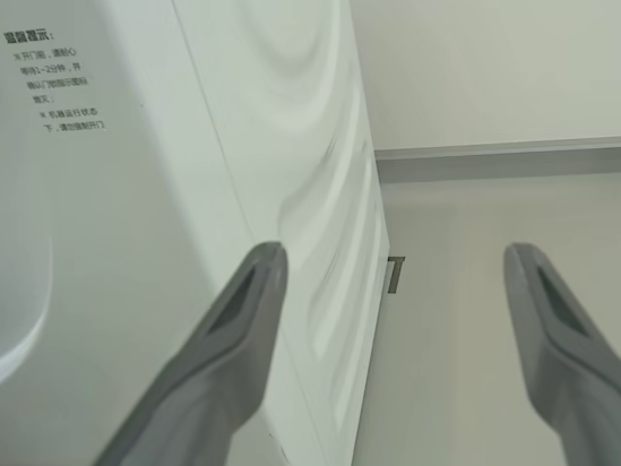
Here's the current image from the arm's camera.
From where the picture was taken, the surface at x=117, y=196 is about 29.0 cm away.
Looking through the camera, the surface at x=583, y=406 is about 7.4 cm away.
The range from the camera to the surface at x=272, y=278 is 10.2 cm.
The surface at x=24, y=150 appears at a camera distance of 29.8 cm.
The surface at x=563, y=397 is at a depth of 8.1 cm.
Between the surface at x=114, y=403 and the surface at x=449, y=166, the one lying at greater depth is the surface at x=449, y=166.
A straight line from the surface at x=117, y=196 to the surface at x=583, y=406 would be 25.8 cm long.
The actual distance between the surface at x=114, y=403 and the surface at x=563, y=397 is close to 36.7 cm.
